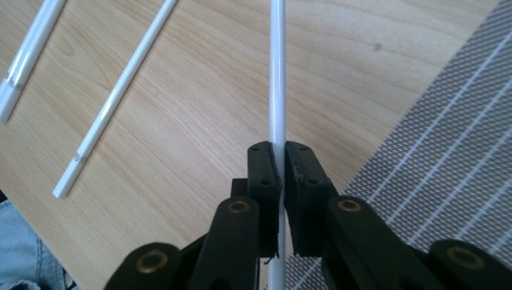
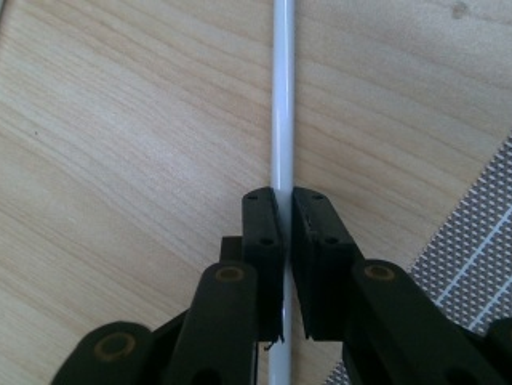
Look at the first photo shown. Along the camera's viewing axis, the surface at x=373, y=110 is 133mm out.
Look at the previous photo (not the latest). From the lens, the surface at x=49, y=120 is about 201mm away.
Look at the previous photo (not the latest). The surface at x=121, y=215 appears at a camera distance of 175mm.
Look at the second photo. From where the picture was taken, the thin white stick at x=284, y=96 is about 102mm away.
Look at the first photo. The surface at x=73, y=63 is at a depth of 197mm.
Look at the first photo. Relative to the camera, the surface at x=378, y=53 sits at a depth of 134mm.
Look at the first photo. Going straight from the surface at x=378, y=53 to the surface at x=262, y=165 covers 96mm.
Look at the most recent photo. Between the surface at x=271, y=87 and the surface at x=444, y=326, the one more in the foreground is the surface at x=444, y=326.
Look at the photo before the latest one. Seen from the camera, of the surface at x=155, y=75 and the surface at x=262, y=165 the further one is the surface at x=155, y=75.
